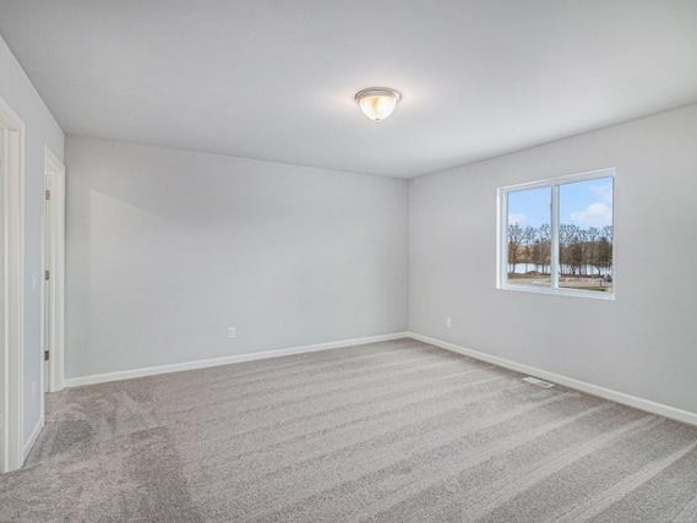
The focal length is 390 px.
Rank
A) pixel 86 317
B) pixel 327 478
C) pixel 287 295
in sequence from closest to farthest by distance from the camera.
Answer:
1. pixel 327 478
2. pixel 86 317
3. pixel 287 295

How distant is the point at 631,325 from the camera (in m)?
3.37

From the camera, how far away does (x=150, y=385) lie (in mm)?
3938

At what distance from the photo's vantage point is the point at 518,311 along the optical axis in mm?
4383

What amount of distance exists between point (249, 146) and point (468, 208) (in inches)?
110

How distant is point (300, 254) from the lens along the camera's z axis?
5.17 m

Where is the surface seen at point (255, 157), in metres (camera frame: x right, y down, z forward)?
(-1.12, -1.26, 4.73)

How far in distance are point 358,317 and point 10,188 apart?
4.12 meters

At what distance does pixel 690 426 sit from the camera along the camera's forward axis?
9.70ft

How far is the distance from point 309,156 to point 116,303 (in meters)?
2.64

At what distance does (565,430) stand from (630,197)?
206 cm

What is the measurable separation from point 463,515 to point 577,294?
2.71 m

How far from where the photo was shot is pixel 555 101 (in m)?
2.92

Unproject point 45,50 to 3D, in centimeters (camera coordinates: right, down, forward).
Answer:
(-176, -122, 229)

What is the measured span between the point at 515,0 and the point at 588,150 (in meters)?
2.42

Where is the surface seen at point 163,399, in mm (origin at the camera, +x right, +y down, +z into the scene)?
(-1676, 1255, 3560)

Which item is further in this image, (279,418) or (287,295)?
(287,295)

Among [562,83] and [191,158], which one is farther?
[191,158]

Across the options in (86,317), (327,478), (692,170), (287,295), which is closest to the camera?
(327,478)

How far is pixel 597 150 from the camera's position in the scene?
3.59 m

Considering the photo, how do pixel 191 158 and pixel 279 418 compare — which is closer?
pixel 279 418

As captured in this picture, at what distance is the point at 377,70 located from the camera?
2.48m

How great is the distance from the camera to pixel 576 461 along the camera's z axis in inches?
97.8
